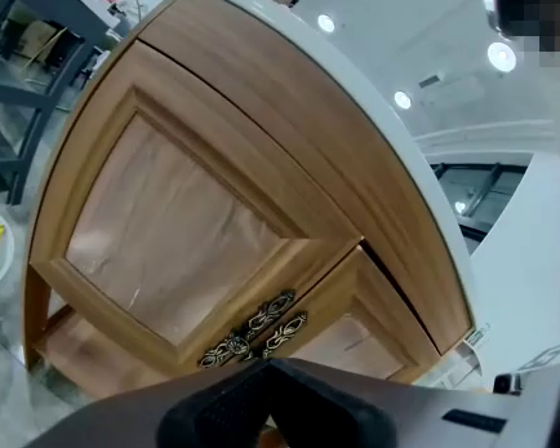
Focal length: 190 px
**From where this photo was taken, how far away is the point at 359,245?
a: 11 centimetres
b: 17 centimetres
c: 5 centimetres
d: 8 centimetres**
b

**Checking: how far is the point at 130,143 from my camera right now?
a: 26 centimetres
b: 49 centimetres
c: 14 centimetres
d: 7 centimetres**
c

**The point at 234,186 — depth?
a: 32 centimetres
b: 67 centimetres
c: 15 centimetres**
c

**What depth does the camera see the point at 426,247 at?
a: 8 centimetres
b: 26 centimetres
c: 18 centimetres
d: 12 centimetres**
c

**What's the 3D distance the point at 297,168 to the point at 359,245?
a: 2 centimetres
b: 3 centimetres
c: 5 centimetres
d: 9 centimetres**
d

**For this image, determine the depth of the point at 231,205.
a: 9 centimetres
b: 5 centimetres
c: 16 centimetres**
c

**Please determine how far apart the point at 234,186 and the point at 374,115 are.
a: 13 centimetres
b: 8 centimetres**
a

